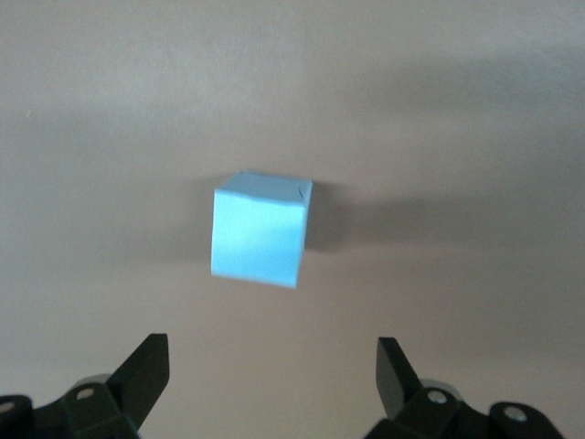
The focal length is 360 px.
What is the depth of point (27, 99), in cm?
27.1
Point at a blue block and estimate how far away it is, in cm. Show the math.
Position in the image: (259, 230)
Edges: (212, 222), (305, 234)
Size in pixels = sqrt((305 - 212)^2 + (234 - 222)^2) = 94 px
Physical size ≈ 5.9 cm
Distance = focal length * physical size / size in pixels = 360 * 5.9 / 94 = 22.6 cm
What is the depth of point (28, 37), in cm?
25.5
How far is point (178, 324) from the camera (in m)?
0.33
